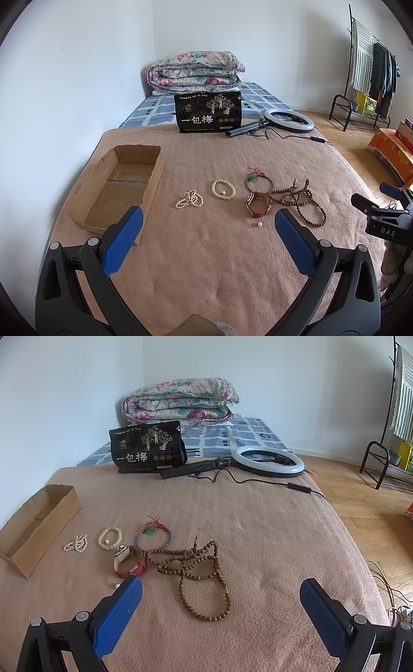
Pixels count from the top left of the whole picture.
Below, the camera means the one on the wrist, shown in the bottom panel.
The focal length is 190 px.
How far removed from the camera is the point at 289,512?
1.318 ft

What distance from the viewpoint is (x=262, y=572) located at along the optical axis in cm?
28.1

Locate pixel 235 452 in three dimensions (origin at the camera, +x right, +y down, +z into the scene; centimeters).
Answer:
(9.6, -17.6, 62.7)

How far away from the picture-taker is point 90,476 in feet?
1.939

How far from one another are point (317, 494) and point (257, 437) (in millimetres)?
592

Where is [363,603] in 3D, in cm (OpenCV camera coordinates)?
(26.0, 16.0, 20.1)

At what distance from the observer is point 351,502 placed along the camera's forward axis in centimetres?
101.9

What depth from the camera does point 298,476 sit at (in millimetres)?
553

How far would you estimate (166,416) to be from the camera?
1113 millimetres

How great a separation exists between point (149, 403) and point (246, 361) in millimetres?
891

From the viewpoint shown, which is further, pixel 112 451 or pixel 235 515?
pixel 112 451

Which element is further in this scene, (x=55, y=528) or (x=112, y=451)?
(x=112, y=451)

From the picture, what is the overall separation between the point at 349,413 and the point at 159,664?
85.65 inches

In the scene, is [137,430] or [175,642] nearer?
[175,642]

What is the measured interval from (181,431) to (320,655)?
111.6 cm

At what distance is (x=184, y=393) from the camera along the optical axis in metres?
1.013

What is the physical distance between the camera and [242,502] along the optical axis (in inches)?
17.17
